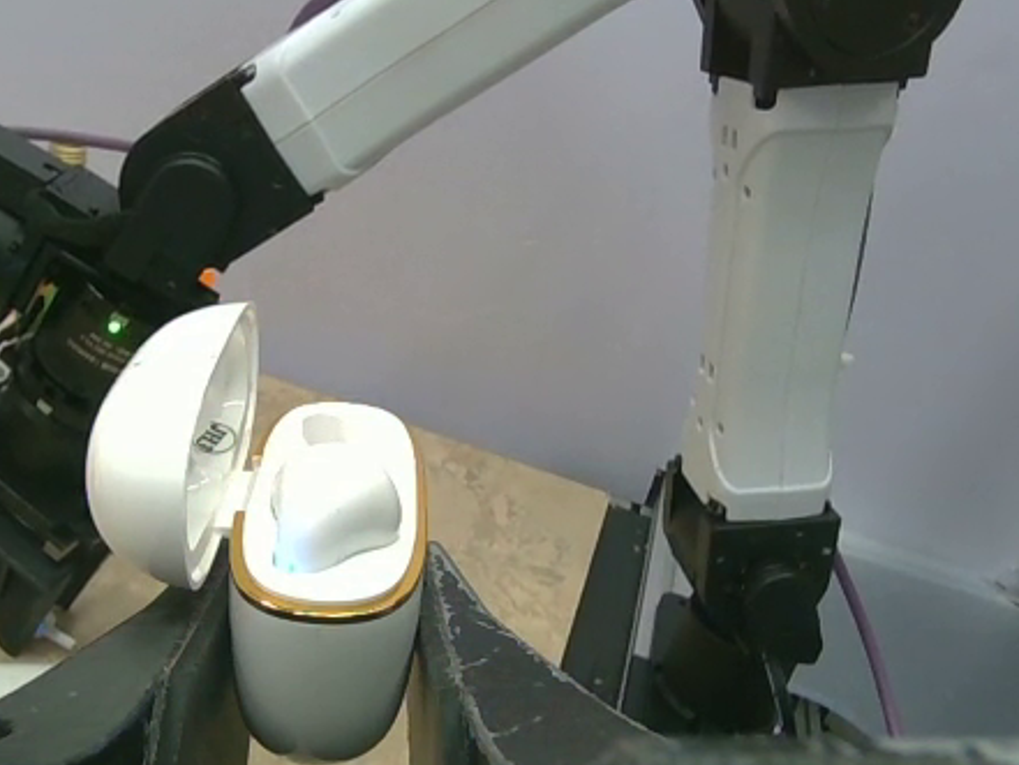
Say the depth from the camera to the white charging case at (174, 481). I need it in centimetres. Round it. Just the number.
10

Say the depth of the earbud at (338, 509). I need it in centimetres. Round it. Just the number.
10

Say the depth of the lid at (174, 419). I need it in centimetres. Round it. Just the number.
10

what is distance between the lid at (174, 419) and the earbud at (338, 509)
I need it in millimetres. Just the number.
21

